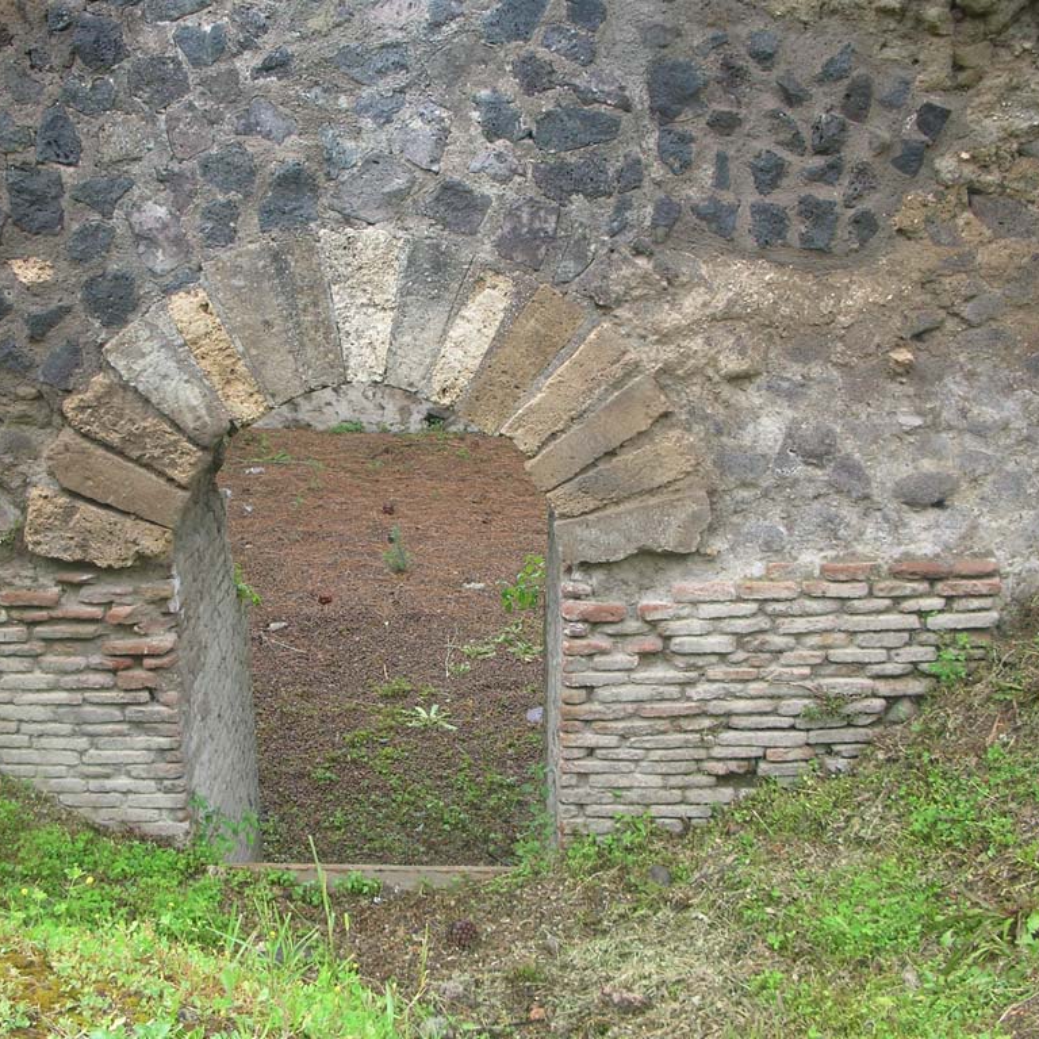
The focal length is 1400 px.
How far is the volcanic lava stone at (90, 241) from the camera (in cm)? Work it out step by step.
Opposite edges: (68, 241), (112, 241)
True size: about 15.1 cm
Size in pixels = 112 - 68 = 44 px
Distance = focal length * true size / size in pixels = 1400 * 15.1 / 44 = 480.5 cm
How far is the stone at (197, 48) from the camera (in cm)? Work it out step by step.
Opposite edges: (173, 39), (227, 39)
True size: about 17.9 cm
Size in pixels = 227 - 173 = 54 px
Distance = focal length * true size / size in pixels = 1400 * 17.9 / 54 = 464.1 cm
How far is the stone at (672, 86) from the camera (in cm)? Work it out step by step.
Opposite edges: (667, 56), (667, 123)
True size: about 21.9 cm
Size in pixels = 123 - 56 = 67 px
Distance = focal length * true size / size in pixels = 1400 * 21.9 / 67 = 457.6 cm
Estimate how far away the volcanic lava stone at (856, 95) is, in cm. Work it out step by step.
Opposite edges: (864, 74), (850, 120)
True size: about 15.5 cm
Size in pixels = sqrt((864 - 850)^2 + (120 - 74)^2) = 48 px
Distance = focal length * true size / size in pixels = 1400 * 15.5 / 48 = 452.1 cm
